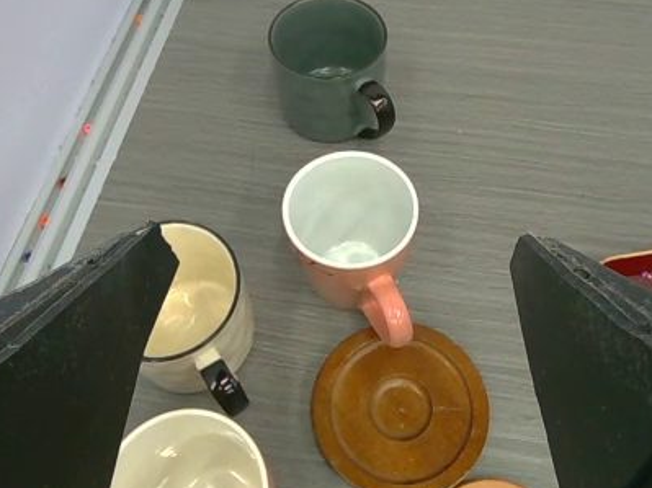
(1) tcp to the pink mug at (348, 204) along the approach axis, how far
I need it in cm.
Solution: ~18.1 cm.
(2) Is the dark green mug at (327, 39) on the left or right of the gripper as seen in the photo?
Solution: Left.
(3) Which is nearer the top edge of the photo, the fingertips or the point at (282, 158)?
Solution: The point at (282, 158).
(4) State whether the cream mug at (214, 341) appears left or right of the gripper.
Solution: Left.
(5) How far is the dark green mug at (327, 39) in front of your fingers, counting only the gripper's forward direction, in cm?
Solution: ~34.3 cm.
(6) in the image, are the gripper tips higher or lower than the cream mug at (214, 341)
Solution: Higher.
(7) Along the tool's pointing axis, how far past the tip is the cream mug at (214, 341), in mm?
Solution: ~77 mm.
